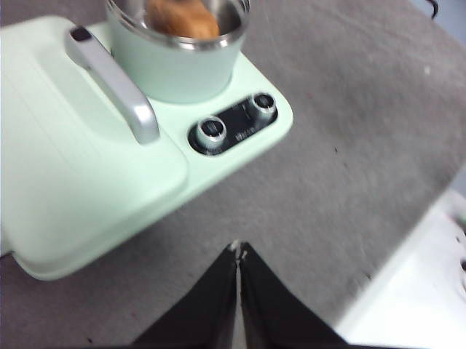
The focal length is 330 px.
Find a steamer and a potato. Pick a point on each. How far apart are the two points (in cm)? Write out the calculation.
Steamer: pixel (178, 62), depth ≈ 34.2 cm
Potato: pixel (183, 18), depth ≈ 35.5 cm
Gap across the image ≈ 5.1 cm
Depth gap = 35.5 - 34.2 = 1.3 cm
Total distance = sqrt(gap across the image^2 + depth gap^2) = sqrt(5.1^2 + 1.3^2) = 5.3 cm
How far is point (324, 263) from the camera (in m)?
0.41
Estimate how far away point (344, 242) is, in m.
0.43
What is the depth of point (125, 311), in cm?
33.0
